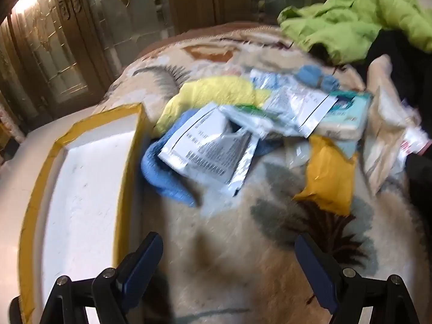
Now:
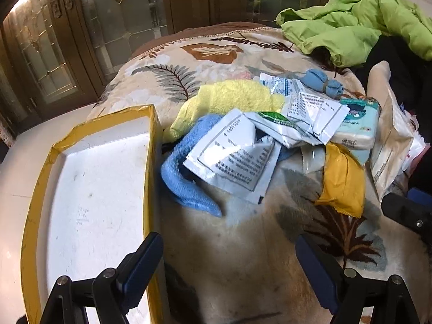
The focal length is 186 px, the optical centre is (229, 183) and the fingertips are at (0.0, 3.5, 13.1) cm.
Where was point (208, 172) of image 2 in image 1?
[181, 163]
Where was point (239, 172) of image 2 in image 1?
[211, 163]
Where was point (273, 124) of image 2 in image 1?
[249, 116]
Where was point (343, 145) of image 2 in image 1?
[327, 137]
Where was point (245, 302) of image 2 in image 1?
[213, 294]
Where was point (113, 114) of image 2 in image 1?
[107, 111]
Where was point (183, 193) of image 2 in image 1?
[157, 183]
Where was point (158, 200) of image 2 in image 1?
[140, 191]
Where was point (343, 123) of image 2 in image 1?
[328, 114]
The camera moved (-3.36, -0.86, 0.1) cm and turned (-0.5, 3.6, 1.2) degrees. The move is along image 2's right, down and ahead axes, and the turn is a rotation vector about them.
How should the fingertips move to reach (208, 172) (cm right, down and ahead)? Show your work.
In image 1: (181, 163)
Lens distortion: small
With the camera's turn undone = (181, 163) rotated by (0.5, -3.6, -1.2) degrees = (168, 162)
Parallax in x = 168 - 208 = -40 px
Pixels from centre = 168 - 229 = -61 px
Depth = (focal length * move right - pixels from centre * move ahead) / parallax = (186 * (-3.36) - (-61) * 0.1) / (-40) = (-624.96 - (-6.1)) / (-40) = -618.86 / (-40) = 15.5 cm
Right of the camera = (x - centre x) * depth / focal length = (208 - 229) * 15.5 / 186 = -1.8 cm
Down from the camera = (y - centre y) * depth / focal length = (172 - 183) * 15.5 / 186 = -0.9 cm
Offset = (right, down, depth) - fingertips = (-1.8, -0.9, 15.5) - (0.0, 3.5, 13.1) = (-1.8, -4.4, 2.4) cm
Between the fingers? no
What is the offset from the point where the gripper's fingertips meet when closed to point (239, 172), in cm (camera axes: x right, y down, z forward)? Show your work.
In image 1: (211, 163)
Lens distortion: small
With the camera's turn undone = (211, 163) rotated by (0.5, -3.6, -1.2) degrees = (199, 162)
Parallax in x = 199 - 239 = -40 px
Pixels from centre = 199 - 229 = -30 px
Depth = (focal length * move right - pixels from centre * move ahead) / parallax = (186 * (-3.36) - (-30) * 0.1) / (-40) = (-624.96 - (-3)) / (-40) = -621.96 / (-40) = 15.5 cm
Right of the camera = (x - centre x) * depth / focal length = (239 - 229) * 15.5 / 186 = 0.8 cm
Down from the camera = (y - centre y) * depth / focal length = (172 - 183) * 15.5 / 186 = -0.9 cm
Offset = (right, down, depth) - fingertips = (0.8, -0.9, 15.5) - (0.0, 3.5, 13.1) = (0.8, -4.4, 2.4) cm
Between the fingers? no
